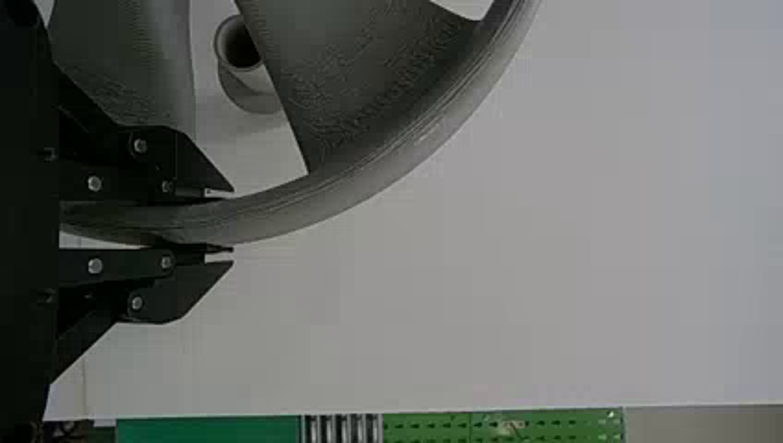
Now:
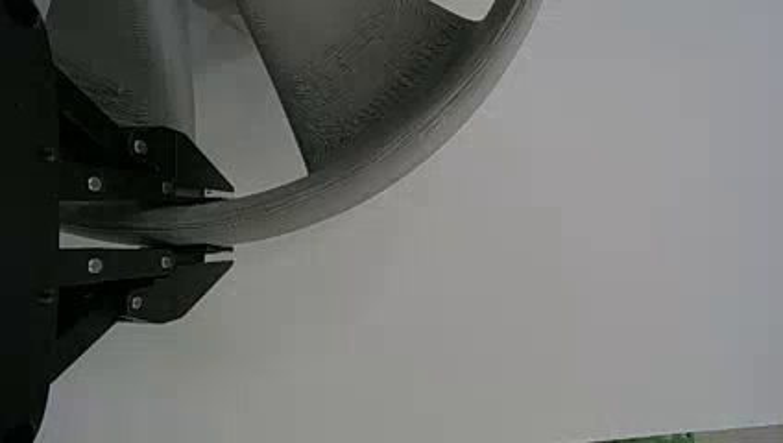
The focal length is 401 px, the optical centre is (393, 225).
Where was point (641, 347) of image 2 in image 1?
[516, 350]
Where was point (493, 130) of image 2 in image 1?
[433, 197]
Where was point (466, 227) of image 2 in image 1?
[408, 261]
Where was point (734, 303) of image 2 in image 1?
[579, 326]
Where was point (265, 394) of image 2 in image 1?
[264, 360]
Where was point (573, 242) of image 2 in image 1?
[478, 277]
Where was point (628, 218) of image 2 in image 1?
[517, 264]
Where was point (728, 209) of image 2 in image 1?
[583, 264]
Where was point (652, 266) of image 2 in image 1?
[529, 298]
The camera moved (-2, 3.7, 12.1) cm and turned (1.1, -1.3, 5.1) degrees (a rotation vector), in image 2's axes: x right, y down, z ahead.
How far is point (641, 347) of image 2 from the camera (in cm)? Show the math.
Same point in image 1: (516, 350)
Lens distortion: small
Without the rotation = (516, 350) rotated by (-1.1, 1.3, -5.1) degrees = (538, 347)
Parallax in x = 538 - 641 = -103 px
Pixels from centre = 538 - 393 = 145 px
Depth = (focal length · move right - pixels from centre · move ahead) / parallax = (401 · (-2) - 145 · 12.1) / (-103) = (-802 - 1754.5) / (-103) = -2556.5 / (-103) = 24.8 cm
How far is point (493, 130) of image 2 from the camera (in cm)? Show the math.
Same point in image 1: (433, 197)
Lens distortion: small
Without the rotation = (433, 197) rotated by (-1.1, 1.3, -5.1) degrees = (440, 201)
Parallax in y = 201 - 130 = 71 px
Pixels from centre = 201 - 225 = -24 px
Depth = (focal length · move down - pixels from centre · move ahead) / parallax = (401 · 3.7 - (-24) · 12.1) / 71 = (1483.7 - (-290.4)) / 71 = 1774.1 / 71 = 25.0 cm
